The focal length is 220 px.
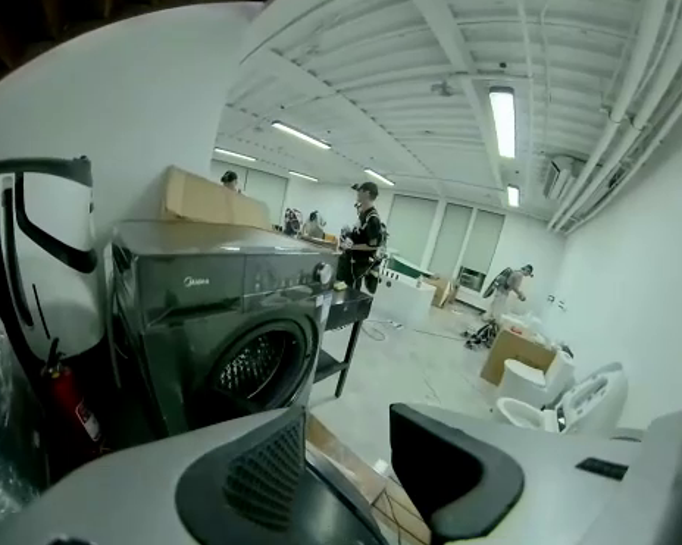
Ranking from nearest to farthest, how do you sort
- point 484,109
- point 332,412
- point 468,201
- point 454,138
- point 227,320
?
point 227,320 < point 332,412 < point 484,109 < point 454,138 < point 468,201

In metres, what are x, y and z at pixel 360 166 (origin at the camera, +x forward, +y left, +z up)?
(4.674, -0.421, 2.327)

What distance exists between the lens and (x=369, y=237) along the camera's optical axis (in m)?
2.196

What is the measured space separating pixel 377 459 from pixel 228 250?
1296 millimetres

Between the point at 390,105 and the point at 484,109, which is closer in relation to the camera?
the point at 484,109

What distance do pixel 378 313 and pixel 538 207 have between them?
379.1cm

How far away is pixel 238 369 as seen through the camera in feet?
2.556

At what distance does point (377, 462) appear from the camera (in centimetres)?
95.9

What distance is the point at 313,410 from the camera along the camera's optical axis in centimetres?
128.1

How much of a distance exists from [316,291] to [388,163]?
15.014 feet

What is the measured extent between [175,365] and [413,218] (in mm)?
4979

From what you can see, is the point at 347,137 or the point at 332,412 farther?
the point at 347,137

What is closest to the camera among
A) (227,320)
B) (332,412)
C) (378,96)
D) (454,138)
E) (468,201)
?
(227,320)

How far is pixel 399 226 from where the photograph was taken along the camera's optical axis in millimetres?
4848

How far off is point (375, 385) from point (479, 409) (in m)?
0.962

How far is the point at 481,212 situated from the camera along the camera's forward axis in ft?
14.425

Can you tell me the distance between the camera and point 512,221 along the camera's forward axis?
157.35 inches

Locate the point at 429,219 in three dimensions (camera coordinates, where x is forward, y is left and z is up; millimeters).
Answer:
(4602, -1916, 1179)

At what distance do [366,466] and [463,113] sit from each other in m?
3.230

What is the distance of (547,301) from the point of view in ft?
10.397

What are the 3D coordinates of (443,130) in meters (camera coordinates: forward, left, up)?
(2.584, -1.334, 1.940)

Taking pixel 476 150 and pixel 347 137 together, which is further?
pixel 347 137

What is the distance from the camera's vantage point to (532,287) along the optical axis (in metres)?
3.513
